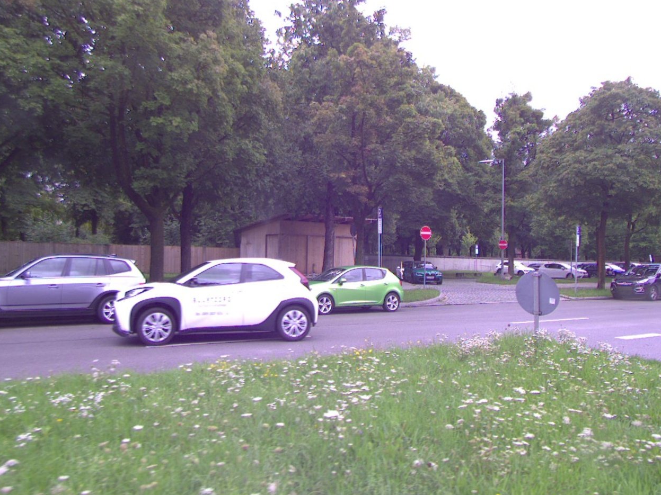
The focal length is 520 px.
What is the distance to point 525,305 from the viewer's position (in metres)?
7.24

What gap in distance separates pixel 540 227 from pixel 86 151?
207 feet

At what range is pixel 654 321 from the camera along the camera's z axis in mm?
12974

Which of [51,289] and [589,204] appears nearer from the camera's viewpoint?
[51,289]

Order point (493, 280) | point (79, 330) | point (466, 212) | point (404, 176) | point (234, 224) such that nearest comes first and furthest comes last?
point (79, 330)
point (404, 176)
point (493, 280)
point (234, 224)
point (466, 212)

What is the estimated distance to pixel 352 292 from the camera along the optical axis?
52.6 feet

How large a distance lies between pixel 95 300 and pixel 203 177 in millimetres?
8499

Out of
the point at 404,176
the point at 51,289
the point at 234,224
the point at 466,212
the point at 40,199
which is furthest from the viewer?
the point at 40,199

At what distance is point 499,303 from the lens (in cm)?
1884

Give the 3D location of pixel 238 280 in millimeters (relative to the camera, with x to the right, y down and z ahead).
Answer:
(-1671, 570, 9416)

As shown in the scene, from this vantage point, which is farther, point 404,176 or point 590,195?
point 590,195

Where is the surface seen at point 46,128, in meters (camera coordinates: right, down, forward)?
(-9.86, -3.98, 18.12)

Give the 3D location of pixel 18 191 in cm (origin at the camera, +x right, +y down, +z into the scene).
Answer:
(-2778, -475, 4639)

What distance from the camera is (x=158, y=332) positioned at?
995 cm

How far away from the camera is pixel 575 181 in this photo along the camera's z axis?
2821 cm

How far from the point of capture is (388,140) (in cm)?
1849

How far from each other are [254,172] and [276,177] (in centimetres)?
132

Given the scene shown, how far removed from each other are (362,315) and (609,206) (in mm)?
21363

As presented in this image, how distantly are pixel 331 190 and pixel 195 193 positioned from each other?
24.4 feet

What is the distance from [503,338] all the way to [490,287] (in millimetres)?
21165

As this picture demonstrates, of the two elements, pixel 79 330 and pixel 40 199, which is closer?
pixel 79 330

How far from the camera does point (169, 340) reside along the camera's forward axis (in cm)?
908

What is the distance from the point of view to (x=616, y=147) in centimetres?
2754
